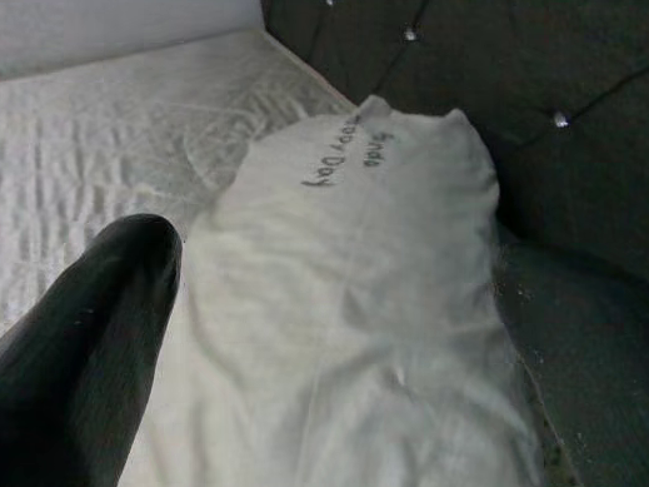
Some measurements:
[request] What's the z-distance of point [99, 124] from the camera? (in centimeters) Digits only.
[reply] 95.9
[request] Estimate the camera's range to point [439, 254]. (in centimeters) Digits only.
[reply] 42.5
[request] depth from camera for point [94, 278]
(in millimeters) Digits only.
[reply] 75
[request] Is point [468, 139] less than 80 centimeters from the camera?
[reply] yes
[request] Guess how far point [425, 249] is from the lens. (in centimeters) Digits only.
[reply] 42.4
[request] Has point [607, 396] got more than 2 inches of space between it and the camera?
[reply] yes
